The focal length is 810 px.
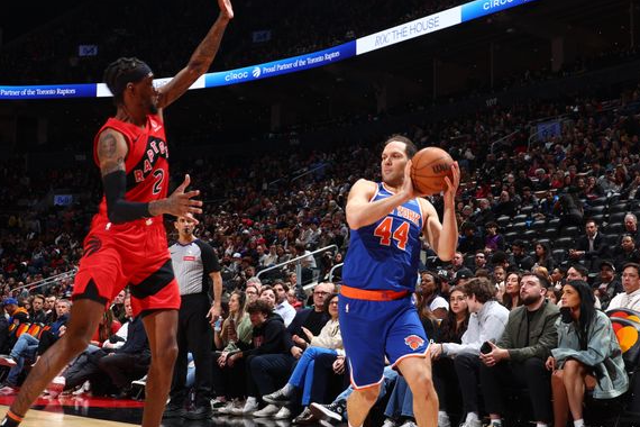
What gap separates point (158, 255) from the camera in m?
3.68

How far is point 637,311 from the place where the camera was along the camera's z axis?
23.0 ft

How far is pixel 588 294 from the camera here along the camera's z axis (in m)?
5.80

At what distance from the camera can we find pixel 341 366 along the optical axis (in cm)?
692

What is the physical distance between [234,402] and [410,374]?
4484 millimetres

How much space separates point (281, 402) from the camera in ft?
24.6

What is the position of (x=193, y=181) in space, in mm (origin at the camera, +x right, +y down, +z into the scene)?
(-4463, -1125, 29091)

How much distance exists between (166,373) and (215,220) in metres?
20.6

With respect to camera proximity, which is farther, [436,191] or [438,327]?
[438,327]

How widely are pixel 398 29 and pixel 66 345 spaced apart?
2065cm

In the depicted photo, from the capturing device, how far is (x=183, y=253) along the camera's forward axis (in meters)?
7.39

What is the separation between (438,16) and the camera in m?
22.0

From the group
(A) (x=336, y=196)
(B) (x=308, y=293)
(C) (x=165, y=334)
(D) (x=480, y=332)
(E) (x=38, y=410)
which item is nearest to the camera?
(C) (x=165, y=334)

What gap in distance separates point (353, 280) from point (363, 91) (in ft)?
81.8

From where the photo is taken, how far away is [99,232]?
355cm

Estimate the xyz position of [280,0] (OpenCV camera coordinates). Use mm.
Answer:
(-1523, -8177, 31759)

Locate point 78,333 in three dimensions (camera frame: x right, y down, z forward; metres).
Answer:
(-0.99, 0.49, 3.36)

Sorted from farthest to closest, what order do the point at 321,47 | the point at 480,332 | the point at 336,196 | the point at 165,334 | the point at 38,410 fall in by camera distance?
the point at 321,47 → the point at 336,196 → the point at 38,410 → the point at 480,332 → the point at 165,334

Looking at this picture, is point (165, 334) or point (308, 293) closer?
point (165, 334)

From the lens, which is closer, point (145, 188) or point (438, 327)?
point (145, 188)

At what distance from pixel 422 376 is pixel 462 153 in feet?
55.0

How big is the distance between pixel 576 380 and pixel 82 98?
27274 millimetres

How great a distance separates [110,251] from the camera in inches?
139
